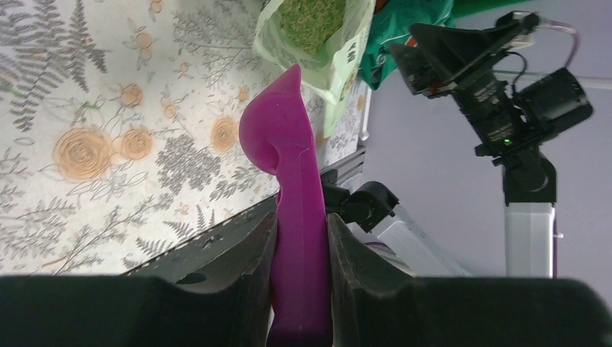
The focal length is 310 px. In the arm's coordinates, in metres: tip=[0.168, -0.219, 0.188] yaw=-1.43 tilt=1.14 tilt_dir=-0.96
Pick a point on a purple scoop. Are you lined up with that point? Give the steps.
Purple scoop: pixel (277, 140)
Spot straight below the gripper: (84, 152)
Offset right in the image ≈ 0.031 m
Offset up in the image ≈ 0.023 m
Image right, in the arm's axes = (cos(yaw), sin(yaw)) = (cos(-1.43), sin(-1.43)) = (0.140, -0.990)
Image up, in the arm's axes = (-sin(yaw), cos(yaw)) = (0.990, 0.140)
Move = offset right · image right + offset up · image up = 0.031 · (0.140, -0.990) + 0.023 · (0.990, 0.140) = (0.027, -0.027) m
Target = tip + move = (0.168, -0.219) + (0.027, -0.027) = (0.195, -0.246) m
Length of the move = √(0.027² + (-0.027)²) = 0.038 m
Lined up (within 0.02 m)? 0.038 ≥ 0.02, so no
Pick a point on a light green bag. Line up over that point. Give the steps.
Light green bag: pixel (338, 69)
Spot straight below the gripper: (84, 152)
Offset right in the image ≈ 0.199 m
Offset up in the image ≈ 0.043 m
Image right, in the arm's axes = (cos(yaw), sin(yaw)) = (cos(-1.43), sin(-1.43)) = (0.140, -0.990)
Image up, in the arm's axes = (-sin(yaw), cos(yaw)) = (0.990, 0.140)
Move = offset right · image right + offset up · image up = 0.199 · (0.140, -0.990) + 0.043 · (0.990, 0.140) = (0.070, -0.191) m
Target = tip + move = (0.168, -0.219) + (0.070, -0.191) = (0.238, -0.410) m
Length of the move = √(0.070² + (-0.191)²) = 0.203 m
Already lined up (within 0.02 m)? 0.203 ≥ 0.02, so no
